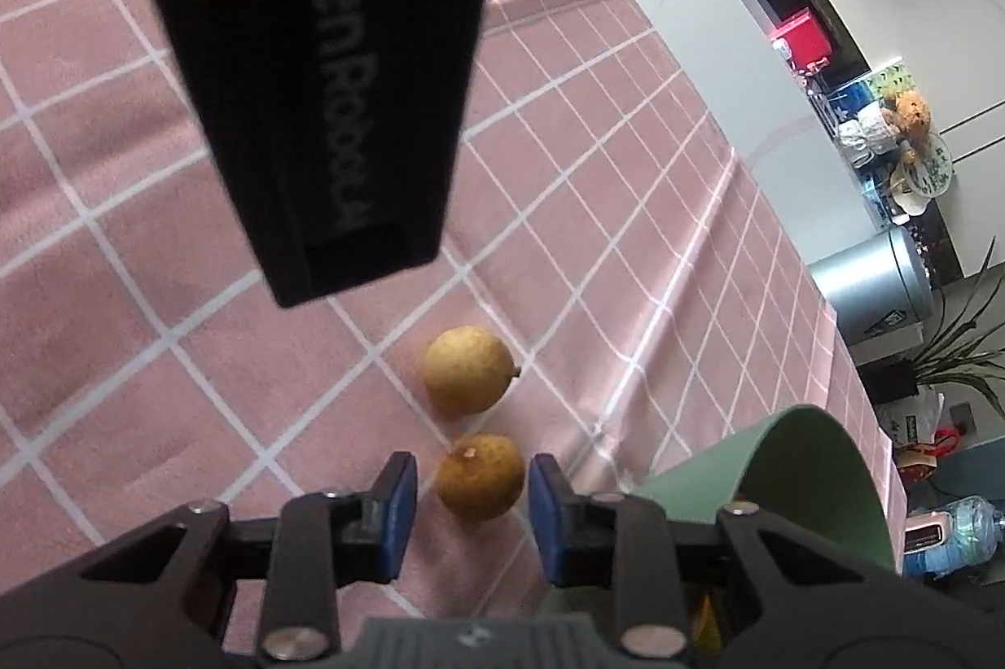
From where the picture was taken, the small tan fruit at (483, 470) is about 17 cm away.
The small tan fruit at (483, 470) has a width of 3 cm.
